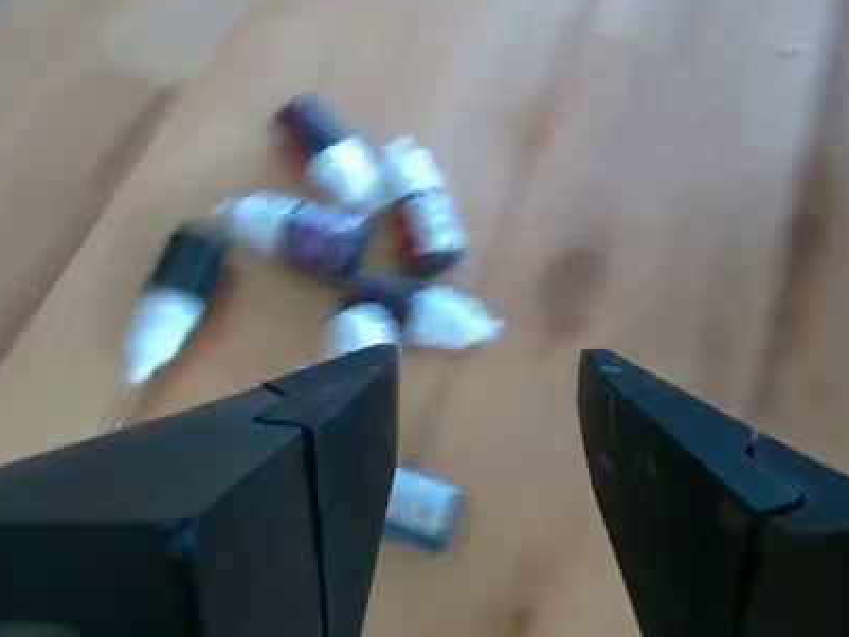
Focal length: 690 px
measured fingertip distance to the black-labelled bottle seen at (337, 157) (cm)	13.6
